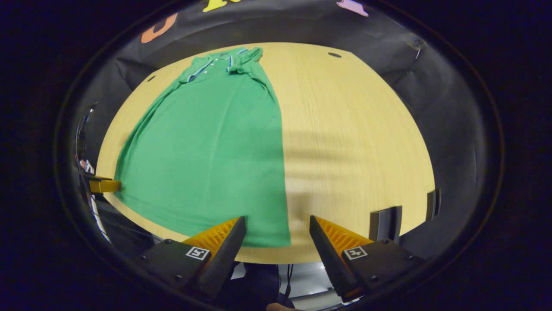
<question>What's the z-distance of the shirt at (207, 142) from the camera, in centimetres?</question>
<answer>18.1 cm</answer>
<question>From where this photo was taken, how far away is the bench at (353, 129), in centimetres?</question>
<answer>19.3 cm</answer>
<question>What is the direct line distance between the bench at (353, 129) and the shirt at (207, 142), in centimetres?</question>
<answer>22.4 cm</answer>
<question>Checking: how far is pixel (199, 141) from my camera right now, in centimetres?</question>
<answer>18.2 cm</answer>
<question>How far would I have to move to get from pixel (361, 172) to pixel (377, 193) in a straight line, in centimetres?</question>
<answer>4.4 cm</answer>
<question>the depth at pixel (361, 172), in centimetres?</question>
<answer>16.6 cm</answer>
